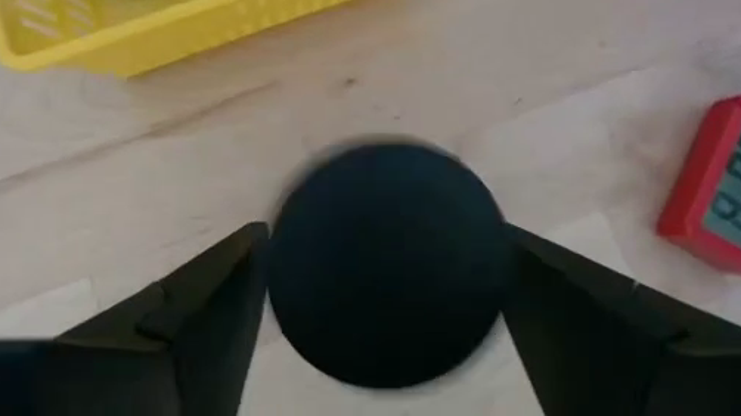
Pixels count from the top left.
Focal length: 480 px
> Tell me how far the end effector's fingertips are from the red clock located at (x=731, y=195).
153 mm
